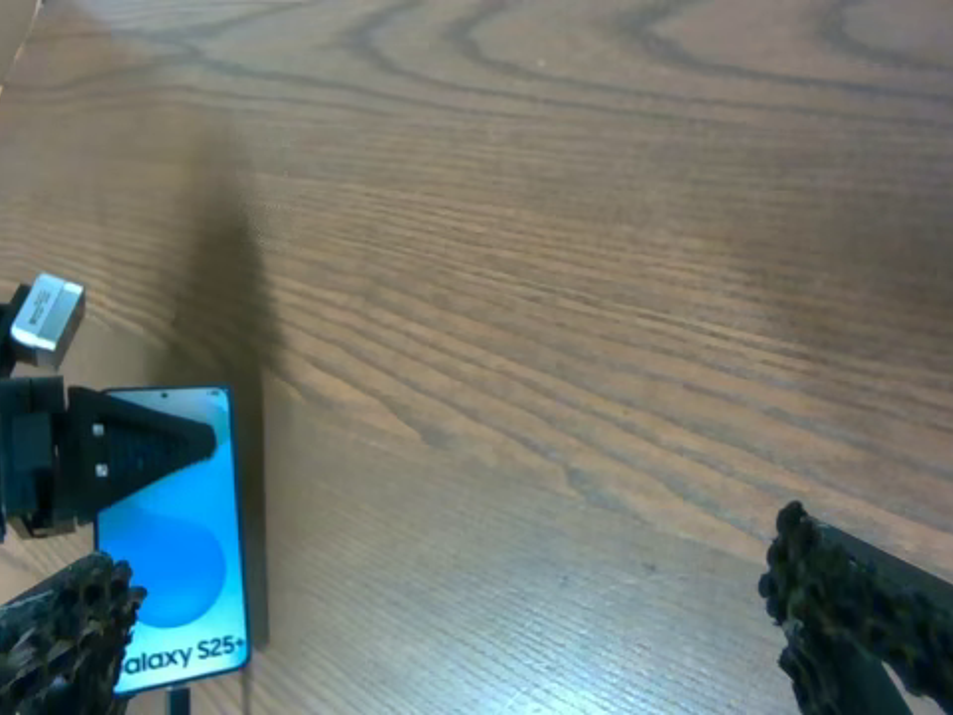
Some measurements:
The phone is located 291 mm from the end effector's fingertips.
